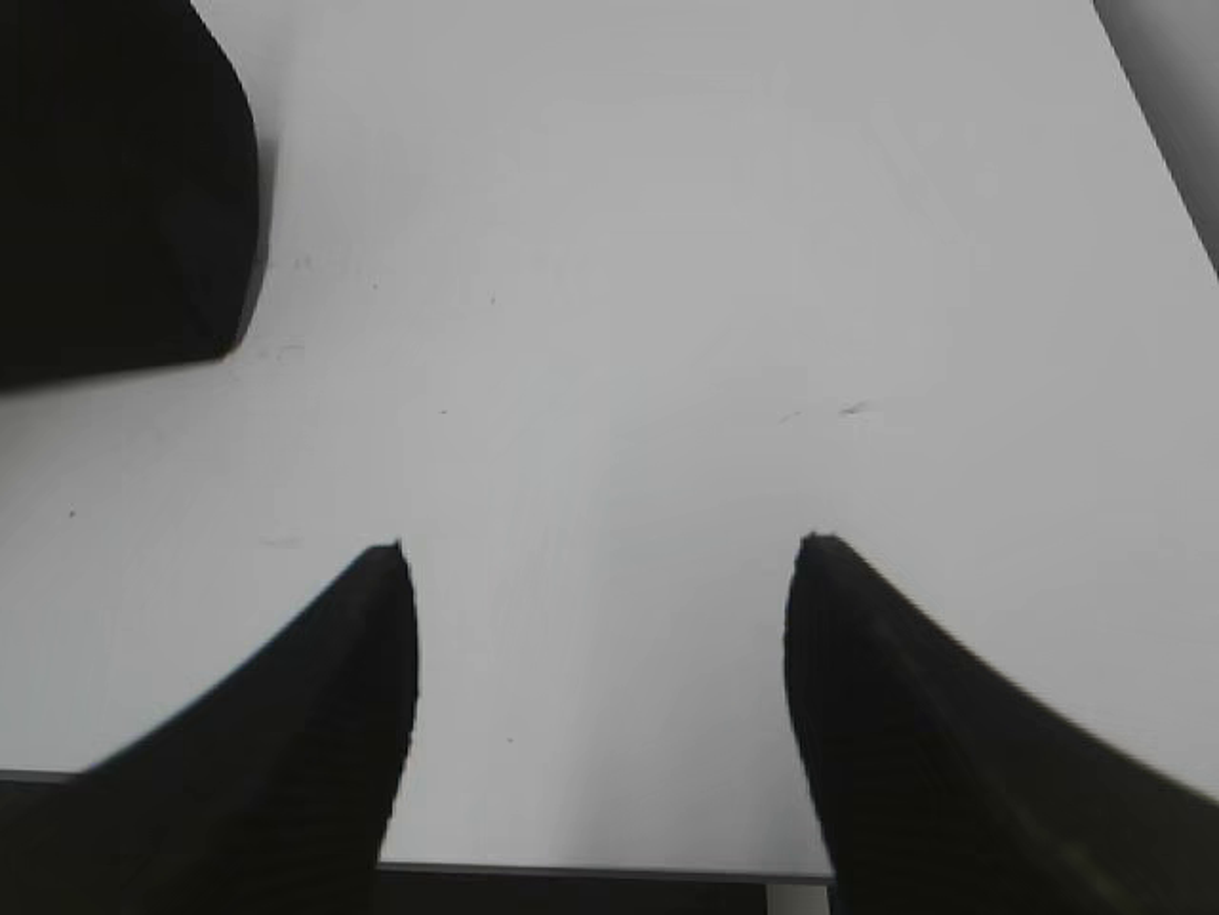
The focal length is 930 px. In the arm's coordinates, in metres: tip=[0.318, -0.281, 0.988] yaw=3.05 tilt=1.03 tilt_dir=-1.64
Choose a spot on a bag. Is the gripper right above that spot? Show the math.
Bag: pixel (115, 172)
Where the gripper would land: (624, 882)
Gap right in the picture ≈ -0.180 m
Gap up in the picture ≈ 0.229 m
Picture right, in the arm's axes = (cos(yaw), sin(yaw)) = (cos(3.05), sin(3.05)) = (-0.996, 0.091)
Picture up, in the arm's axes = (-sin(yaw), cos(yaw)) = (-0.091, -0.996)
Move = gap right * picture right + gap up * picture up = -0.180 * (-0.996, 0.091) + 0.229 * (-0.091, -0.996) = (0.158, -0.244) m
Goal = tip + move = (0.318, -0.281) + (0.158, -0.244) = (0.476, -0.525) m
Length of the move = sqrt(0.158^2 + (-0.244)^2) = 0.291 m
Lined up (within 0.02 m)? 0.291 >= 0.02, so no
